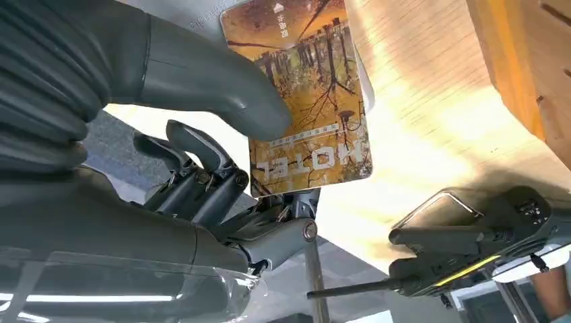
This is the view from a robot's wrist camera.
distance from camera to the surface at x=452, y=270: 0.309 meters
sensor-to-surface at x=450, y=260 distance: 0.310 meters
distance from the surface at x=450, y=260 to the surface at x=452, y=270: 0.011 meters
